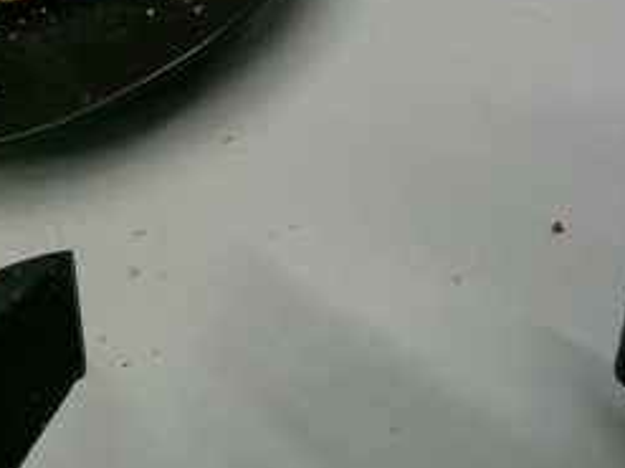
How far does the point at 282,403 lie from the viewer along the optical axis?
0.119 meters

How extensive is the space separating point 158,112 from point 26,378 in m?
0.127

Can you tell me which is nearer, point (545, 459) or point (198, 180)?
point (545, 459)

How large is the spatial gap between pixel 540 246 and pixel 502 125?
0.128 ft

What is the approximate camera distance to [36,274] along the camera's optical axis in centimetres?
7.8

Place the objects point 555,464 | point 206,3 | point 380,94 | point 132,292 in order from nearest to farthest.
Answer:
point 555,464
point 132,292
point 380,94
point 206,3

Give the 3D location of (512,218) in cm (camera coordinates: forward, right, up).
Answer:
(13.2, 4.8, 0.4)

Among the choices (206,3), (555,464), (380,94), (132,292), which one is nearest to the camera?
(555,464)

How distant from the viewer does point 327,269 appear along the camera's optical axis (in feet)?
0.445

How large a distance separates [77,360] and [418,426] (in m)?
0.066

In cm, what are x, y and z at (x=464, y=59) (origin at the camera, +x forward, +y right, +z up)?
(16.5, 4.6, 5.3)

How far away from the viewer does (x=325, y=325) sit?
128mm

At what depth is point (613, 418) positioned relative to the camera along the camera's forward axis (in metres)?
0.104

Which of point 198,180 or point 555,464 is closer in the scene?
point 555,464

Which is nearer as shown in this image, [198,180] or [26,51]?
[198,180]

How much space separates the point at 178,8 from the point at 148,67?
4.2 cm

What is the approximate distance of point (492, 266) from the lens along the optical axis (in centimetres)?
12.7

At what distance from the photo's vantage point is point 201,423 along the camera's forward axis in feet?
0.397

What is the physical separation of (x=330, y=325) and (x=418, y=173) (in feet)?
0.157

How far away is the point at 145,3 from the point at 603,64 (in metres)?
0.160

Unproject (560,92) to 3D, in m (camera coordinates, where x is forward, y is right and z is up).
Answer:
(0.150, 0.068, 0.039)

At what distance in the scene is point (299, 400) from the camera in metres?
0.119

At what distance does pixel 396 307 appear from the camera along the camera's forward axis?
0.414 ft
